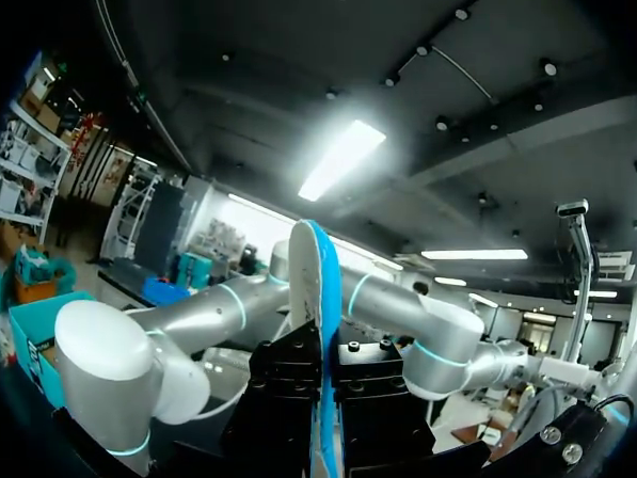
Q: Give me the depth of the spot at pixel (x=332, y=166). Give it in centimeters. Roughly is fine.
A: 259 centimeters
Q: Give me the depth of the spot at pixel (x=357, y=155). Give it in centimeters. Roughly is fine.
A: 220 centimeters
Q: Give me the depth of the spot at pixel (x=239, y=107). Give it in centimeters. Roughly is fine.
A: 277 centimeters
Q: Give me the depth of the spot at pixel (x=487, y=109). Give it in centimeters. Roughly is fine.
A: 143 centimeters
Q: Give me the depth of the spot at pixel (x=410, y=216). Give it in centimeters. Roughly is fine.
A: 388 centimeters
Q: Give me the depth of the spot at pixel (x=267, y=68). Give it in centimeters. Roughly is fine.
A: 201 centimeters
